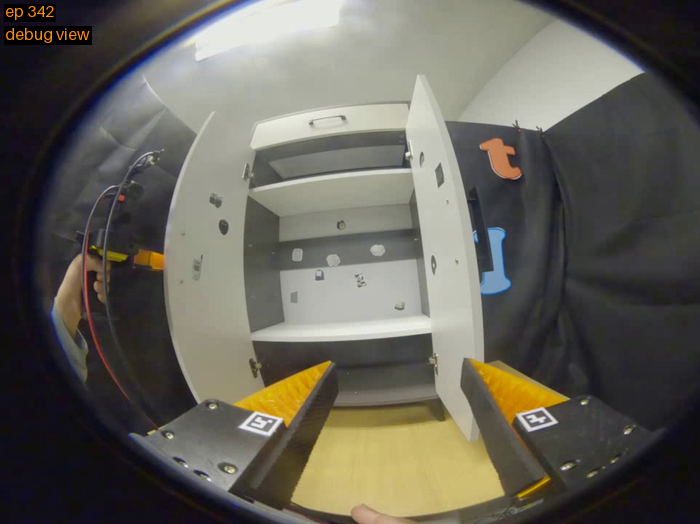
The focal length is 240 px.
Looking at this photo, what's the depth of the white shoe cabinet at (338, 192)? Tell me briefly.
Roughly 66.4 centimetres.
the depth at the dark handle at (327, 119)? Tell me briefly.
Its depth is about 62.0 centimetres.
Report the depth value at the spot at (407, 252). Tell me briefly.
It's roughly 78.9 centimetres from the lens.
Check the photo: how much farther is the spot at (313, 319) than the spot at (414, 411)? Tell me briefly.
My estimate is 26.2 centimetres.
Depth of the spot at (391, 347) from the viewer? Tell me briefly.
Approximately 78.1 centimetres.
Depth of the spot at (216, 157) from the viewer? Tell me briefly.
43.6 centimetres or so.
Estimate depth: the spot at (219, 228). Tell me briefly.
Approximately 47.9 centimetres.
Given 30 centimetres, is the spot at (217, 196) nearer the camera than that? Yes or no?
no
